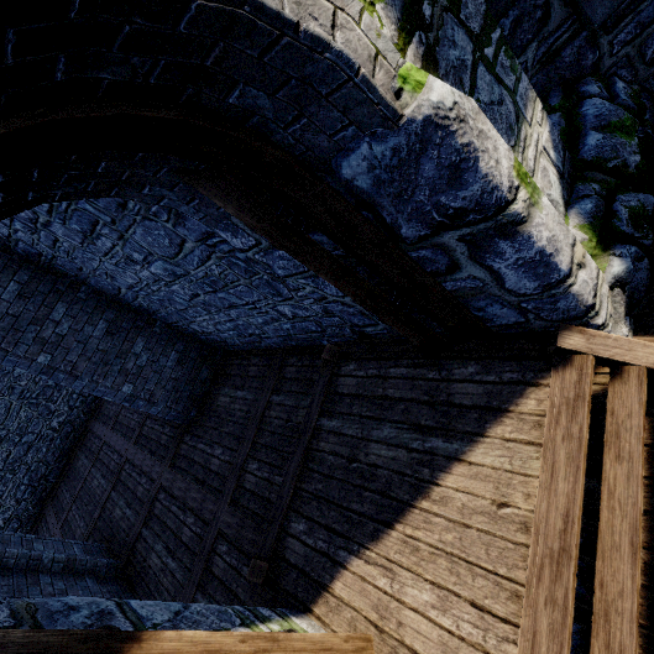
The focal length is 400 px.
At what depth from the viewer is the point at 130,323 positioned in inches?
327

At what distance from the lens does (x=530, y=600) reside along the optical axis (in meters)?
2.44

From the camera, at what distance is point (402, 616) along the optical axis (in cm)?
304

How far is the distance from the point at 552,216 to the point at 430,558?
2645 millimetres

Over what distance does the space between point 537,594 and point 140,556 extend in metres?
7.77

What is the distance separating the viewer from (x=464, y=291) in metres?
3.00

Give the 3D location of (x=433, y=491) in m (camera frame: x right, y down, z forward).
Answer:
(0.90, 1.37, 3.30)

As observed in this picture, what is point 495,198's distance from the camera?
2.10 m

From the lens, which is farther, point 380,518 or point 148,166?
point 380,518

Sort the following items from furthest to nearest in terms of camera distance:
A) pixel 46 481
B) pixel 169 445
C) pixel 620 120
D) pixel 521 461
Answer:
pixel 46 481
pixel 169 445
pixel 620 120
pixel 521 461

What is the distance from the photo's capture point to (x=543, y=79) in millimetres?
3798

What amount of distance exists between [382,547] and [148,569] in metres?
5.94

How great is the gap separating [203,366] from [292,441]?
4054 mm

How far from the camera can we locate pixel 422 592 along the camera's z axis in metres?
3.00

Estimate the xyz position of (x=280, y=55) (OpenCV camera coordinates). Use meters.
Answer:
(-0.18, -1.08, 1.55)

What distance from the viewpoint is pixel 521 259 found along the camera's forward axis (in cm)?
244

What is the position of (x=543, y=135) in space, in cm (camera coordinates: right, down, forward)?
(173, -153, 304)

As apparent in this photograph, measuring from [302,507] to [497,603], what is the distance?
7.41 ft

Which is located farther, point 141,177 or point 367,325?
point 367,325

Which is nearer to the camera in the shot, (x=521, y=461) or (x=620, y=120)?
(x=521, y=461)

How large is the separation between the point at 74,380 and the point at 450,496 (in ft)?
24.0

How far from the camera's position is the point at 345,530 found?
12.5 ft

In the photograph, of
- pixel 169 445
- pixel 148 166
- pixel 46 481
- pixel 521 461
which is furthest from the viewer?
pixel 46 481
